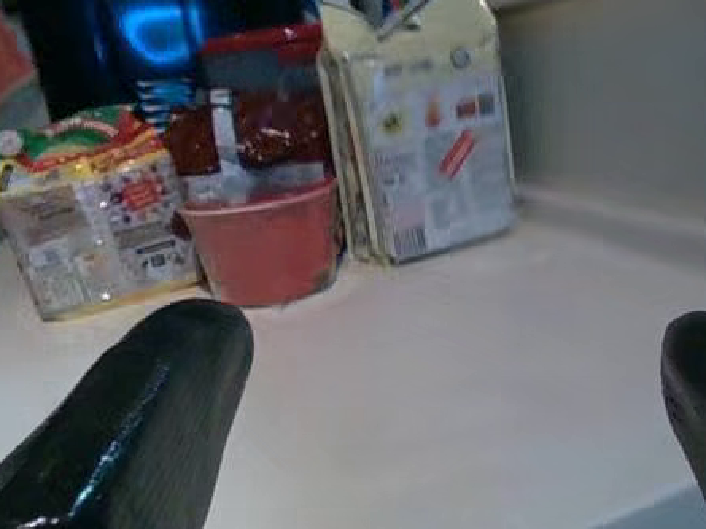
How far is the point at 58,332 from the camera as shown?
0.499m

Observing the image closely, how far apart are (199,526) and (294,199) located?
0.368 m

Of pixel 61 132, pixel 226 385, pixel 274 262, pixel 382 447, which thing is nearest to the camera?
pixel 226 385

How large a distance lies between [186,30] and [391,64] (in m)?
0.261

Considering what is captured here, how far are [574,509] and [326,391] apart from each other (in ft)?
0.482

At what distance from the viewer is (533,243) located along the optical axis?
1.708 feet

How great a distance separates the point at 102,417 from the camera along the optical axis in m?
0.069

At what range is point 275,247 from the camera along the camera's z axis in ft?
1.473

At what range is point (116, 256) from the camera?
524 millimetres

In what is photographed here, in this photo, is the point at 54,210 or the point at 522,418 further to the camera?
the point at 54,210

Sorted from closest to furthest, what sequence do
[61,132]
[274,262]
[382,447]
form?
[382,447]
[274,262]
[61,132]

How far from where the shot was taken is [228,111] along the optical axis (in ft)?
1.736

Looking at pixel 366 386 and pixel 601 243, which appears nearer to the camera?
pixel 366 386

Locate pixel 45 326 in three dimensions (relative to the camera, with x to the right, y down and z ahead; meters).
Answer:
(-0.237, 0.048, 0.522)

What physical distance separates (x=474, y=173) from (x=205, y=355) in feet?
1.470

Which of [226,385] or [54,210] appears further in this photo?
[54,210]

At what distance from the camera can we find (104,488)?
0.205 feet

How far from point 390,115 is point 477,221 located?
11.2 centimetres

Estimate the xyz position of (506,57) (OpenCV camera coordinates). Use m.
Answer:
(0.136, -0.182, 0.567)

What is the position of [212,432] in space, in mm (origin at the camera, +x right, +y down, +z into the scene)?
(-19, 23, 88)

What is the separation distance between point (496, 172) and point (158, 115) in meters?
0.288

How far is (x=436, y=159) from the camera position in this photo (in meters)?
0.499

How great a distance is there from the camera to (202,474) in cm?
8.6
